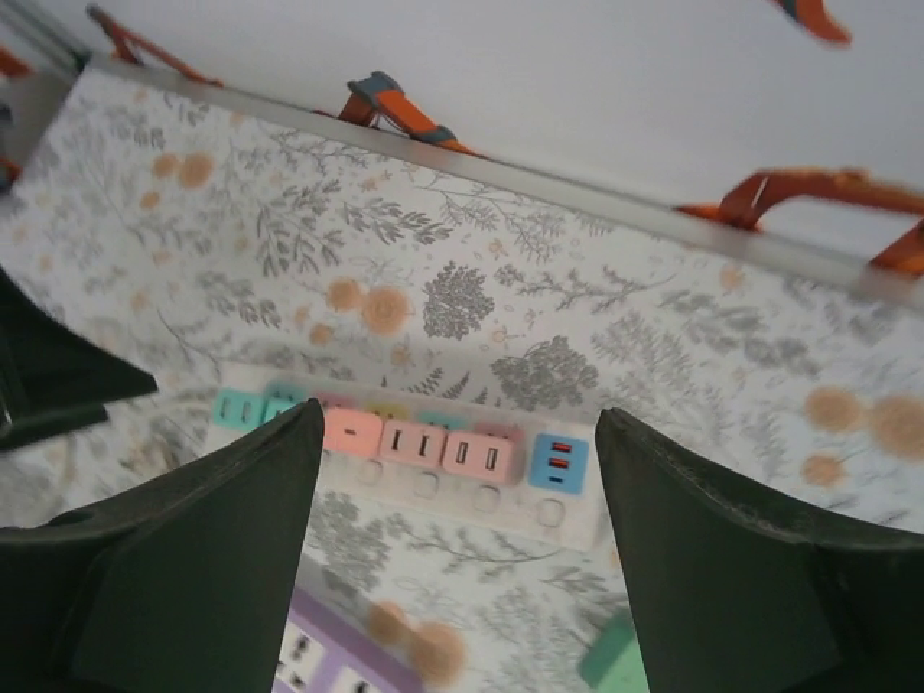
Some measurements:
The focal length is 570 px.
> If the white power strip at x=559, y=519 is struck on the side facing toward the purple power strip at x=348, y=648, which way does it get knocked from the camera's view, left or right?
right
> If horizontal pixel positions are counted from the image's left edge, is the purple power strip at x=348, y=648's value smaller or larger than the gripper's?
smaller
